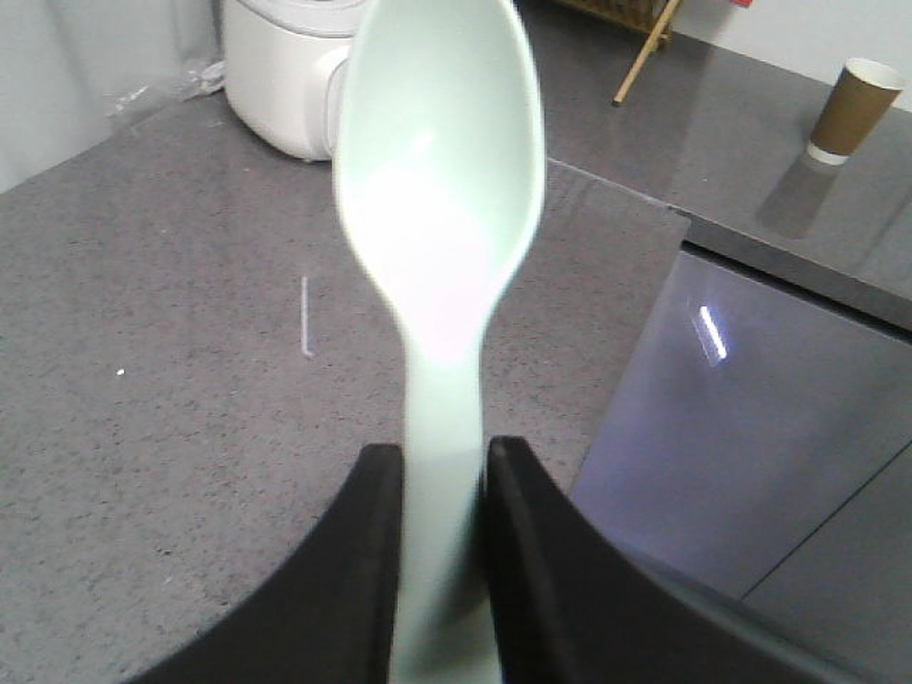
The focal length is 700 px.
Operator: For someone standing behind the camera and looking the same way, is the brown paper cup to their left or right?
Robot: right
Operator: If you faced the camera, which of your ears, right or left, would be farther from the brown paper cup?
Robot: right
